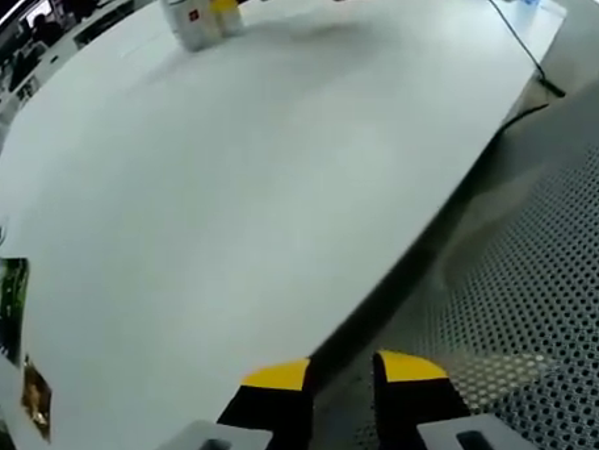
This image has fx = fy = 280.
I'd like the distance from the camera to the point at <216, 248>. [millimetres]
Approximately 166 mm.
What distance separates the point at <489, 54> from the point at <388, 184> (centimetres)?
Approximately 27.3 cm.
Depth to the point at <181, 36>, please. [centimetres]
Approximately 29.4 cm.
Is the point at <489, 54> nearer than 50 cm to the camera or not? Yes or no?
Yes.
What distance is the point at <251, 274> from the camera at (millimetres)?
Approximately 155 mm.
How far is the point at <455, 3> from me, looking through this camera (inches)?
Approximately 13.7 in.
